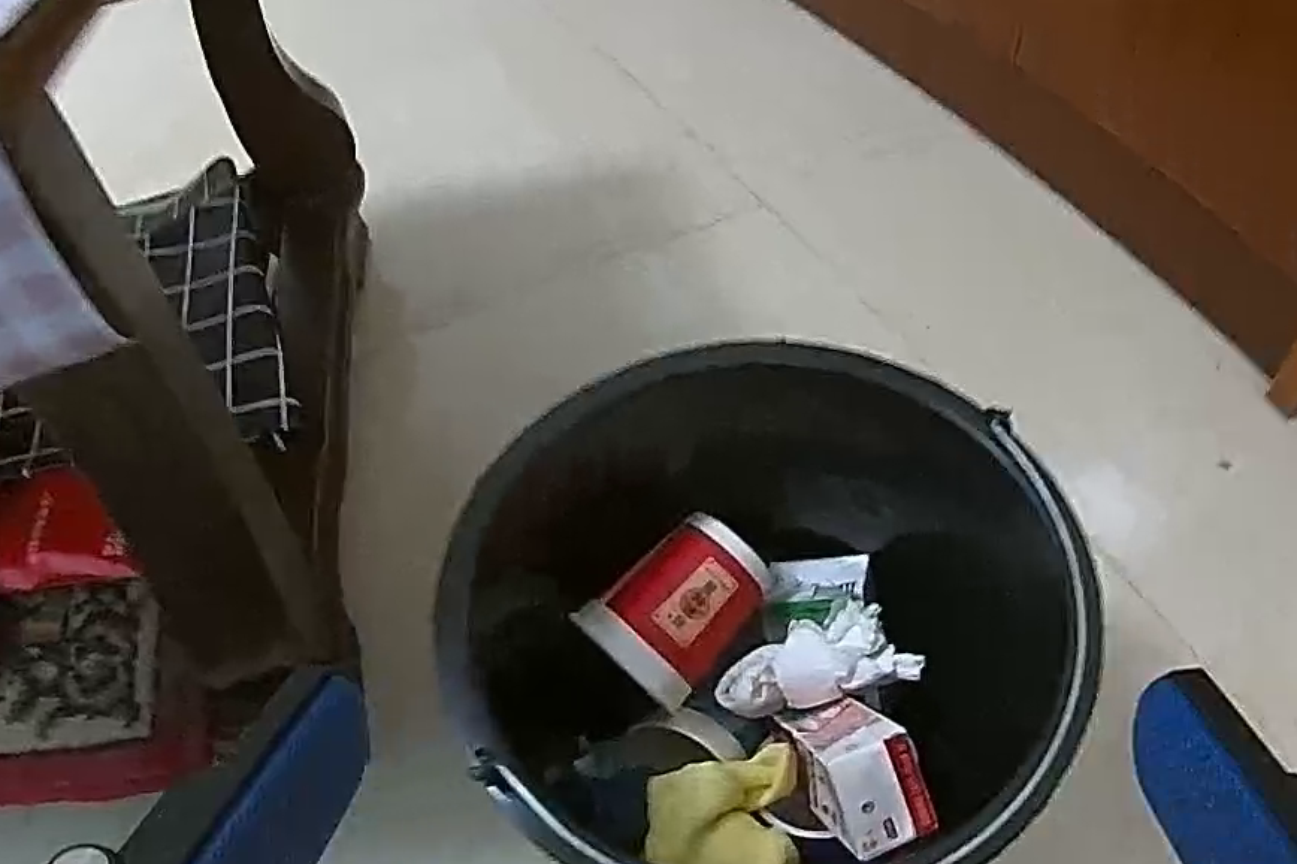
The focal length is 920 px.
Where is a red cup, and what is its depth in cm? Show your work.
Pixel: (688, 609)
Endpoints: (620, 667), (745, 542)
Size in pixels = sqrt((745 - 620)^2 + (667 - 542)^2) = 177 px
Real size: about 8.1 cm
Distance from the camera = focal length * real size / size in pixels = 920 * 8.1 / 177 = 42.1 cm
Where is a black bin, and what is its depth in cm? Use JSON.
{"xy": [1054, 561], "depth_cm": 33.9}
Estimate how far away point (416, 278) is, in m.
0.778
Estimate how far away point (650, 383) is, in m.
0.384
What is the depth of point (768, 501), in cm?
45.3
